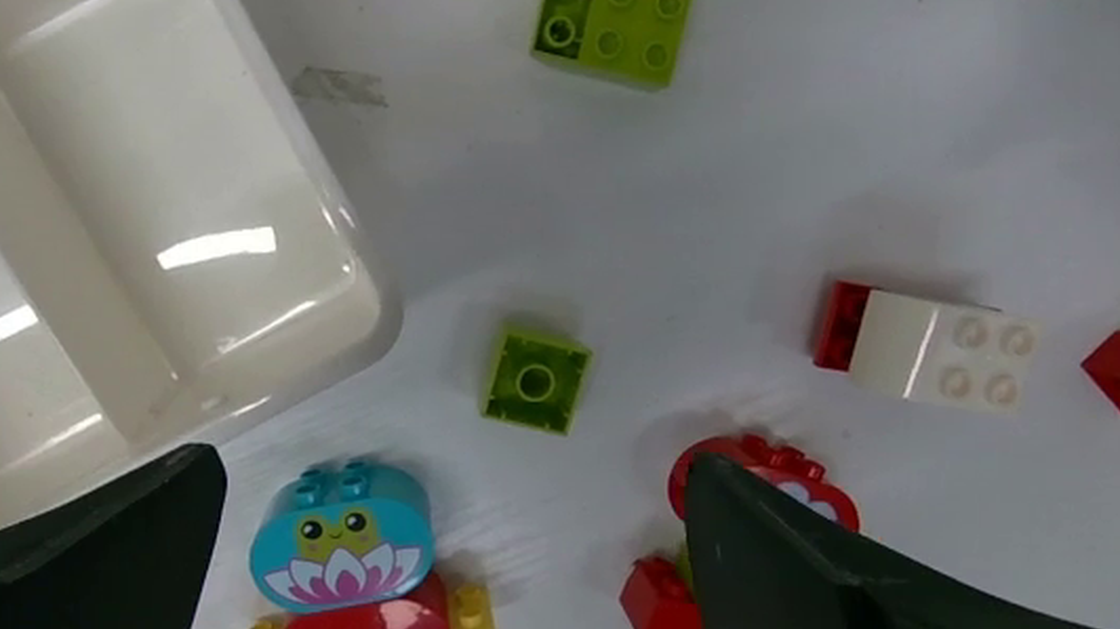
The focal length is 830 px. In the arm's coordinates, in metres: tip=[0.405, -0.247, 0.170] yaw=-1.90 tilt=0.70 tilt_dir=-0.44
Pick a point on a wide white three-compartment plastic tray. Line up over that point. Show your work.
Wide white three-compartment plastic tray: pixel (83, 247)
Where the gripper would land: (419, 343)
Gap right in the image ≈ -0.111 m
Gap up in the image ≈ 0.035 m
Image right, in the arm's axes = (cos(yaw), sin(yaw)) = (cos(-1.90), sin(-1.90)) = (-0.323, -0.946)
Image up, in the arm's axes = (-sin(yaw), cos(yaw)) = (0.946, -0.323)
Move = gap right × image right + gap up × image up = -0.111 × (-0.323, -0.946) + 0.035 × (0.946, -0.323) = (0.069, 0.094) m
Target = tip + move = (0.405, -0.247) + (0.069, 0.094) = (0.474, -0.153) m
Length of the move = √(0.069² + 0.094²) = 0.117 m
Already lined up (within 0.02 m)? 0.117 ≥ 0.02, so no
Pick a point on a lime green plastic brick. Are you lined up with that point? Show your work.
Lime green plastic brick: pixel (611, 19)
Where the gripper would land: (419, 343)
Gap right in the image ≈ 0.060 m
Gap up in the image ≈ 0.107 m
Image right, in the arm's axes = (cos(yaw), sin(yaw)) = (cos(-1.90), sin(-1.90)) = (-0.323, -0.946)
Image up, in the arm's axes = (-sin(yaw), cos(yaw)) = (0.946, -0.323)
Move = gap right × image right + gap up × image up = 0.060 × (-0.323, -0.946) + 0.107 × (0.946, -0.323) = (0.082, -0.091) m
Target = tip + move = (0.405, -0.247) + (0.082, -0.091) = (0.487, -0.338) m
Length of the move = √(0.082² + (-0.091)²) = 0.122 m
Lined up (within 0.02 m)? 0.122 ≥ 0.02, so no
